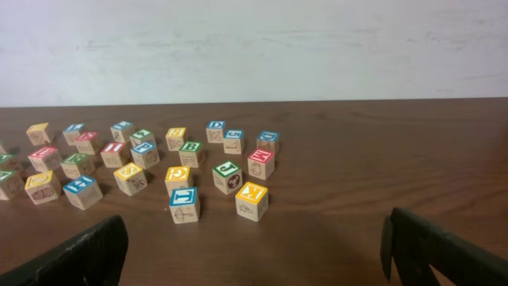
In this wrist-cam shot, is the wooden block at <226, 173> right of the fingers?
Answer:
no
Tell me whether the jaws would still fall short of the wooden cube at <184, 201> once pushed 7.5 cm along their axis.
Answer:
yes
What left-right shift would put the TCP in line with the wooden cube at <184, 201>, in cm? Just the number. Use signs: + is right.
Answer:
-8.0
What forward distance along the approach axis separates the fingertips from the wooden block at <226, 173>, in cm? Just the number.
Answer:
22.3
